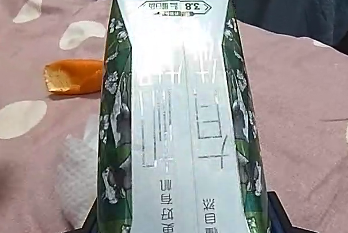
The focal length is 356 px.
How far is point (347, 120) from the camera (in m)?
0.264
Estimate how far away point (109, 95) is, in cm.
10.5
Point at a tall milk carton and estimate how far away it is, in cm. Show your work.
Position in the image: (182, 169)
Edges: (97, 179), (264, 174)
Span in the image = √((264 - 97)² + (179 - 174)²) = 167 px
Actual span ≈ 4.6 cm
Depth = focal length · actual span / span in the image = 356 · 4.6 / 167 = 9.8 cm
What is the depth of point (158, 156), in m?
0.094
